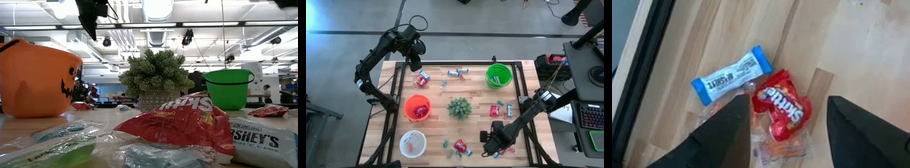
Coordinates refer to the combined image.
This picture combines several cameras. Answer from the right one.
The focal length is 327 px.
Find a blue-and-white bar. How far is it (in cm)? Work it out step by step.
Position in the image: (728, 78)
Edges: (697, 95), (766, 58)
Apparent size = √((766 − 697)² + (95 − 58)²) = 78 px
Physical size ≈ 9.2 cm
Depth = focal length × physical size / apparent size = 327 × 9.2 / 78 = 38.6 cm
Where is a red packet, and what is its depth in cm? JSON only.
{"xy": [782, 109], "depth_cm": 35.6}
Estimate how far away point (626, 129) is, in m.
0.389
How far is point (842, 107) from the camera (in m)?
0.095
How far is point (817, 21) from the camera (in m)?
0.381
